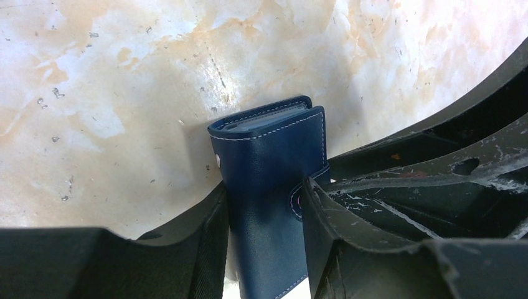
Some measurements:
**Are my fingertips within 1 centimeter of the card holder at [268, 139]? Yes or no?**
no

